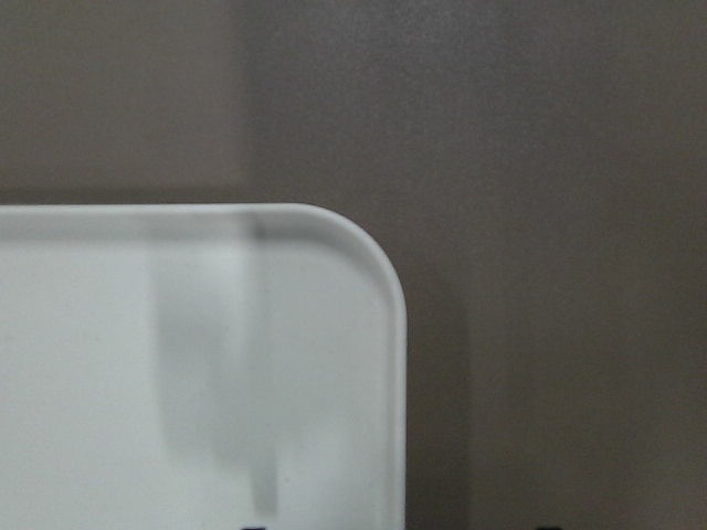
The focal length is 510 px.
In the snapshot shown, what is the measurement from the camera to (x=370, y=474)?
157 millimetres

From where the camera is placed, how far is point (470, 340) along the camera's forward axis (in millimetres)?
156

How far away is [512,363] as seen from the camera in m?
0.155

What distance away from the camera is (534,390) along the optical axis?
0.154 meters

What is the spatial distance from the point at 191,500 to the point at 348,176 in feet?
0.377

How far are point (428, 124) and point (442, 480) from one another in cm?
11.0

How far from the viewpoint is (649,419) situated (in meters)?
0.151

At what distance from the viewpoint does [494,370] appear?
15.5 cm

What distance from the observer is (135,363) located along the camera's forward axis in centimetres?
16.5

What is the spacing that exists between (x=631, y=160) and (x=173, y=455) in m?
0.167

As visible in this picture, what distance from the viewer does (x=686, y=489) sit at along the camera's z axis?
15.0cm

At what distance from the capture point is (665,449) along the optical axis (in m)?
0.151

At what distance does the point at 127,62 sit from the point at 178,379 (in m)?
0.105

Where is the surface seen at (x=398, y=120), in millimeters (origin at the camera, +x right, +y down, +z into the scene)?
(13, -44, 157)

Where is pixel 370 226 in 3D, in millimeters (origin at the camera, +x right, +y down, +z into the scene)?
(5, -11, 159)

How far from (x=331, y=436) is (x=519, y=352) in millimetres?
63

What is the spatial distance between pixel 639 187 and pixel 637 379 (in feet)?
0.186

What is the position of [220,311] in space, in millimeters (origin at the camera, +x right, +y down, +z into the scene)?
(-43, 15, 162)
